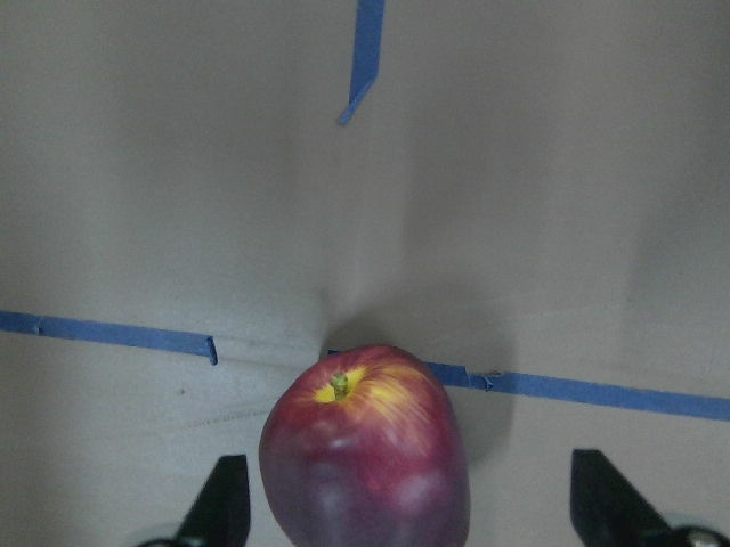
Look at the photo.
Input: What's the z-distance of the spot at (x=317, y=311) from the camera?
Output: I'd estimate 22.0 cm.
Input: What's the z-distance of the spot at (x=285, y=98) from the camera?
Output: I'd estimate 19.9 cm.
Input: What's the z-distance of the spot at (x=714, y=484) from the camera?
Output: I'd estimate 22.5 cm.
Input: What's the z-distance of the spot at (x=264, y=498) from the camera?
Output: I'd estimate 24.6 cm.
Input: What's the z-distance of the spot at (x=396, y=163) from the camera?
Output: I'd estimate 20.1 cm.
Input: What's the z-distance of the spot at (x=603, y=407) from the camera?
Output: I'd estimate 21.9 cm.
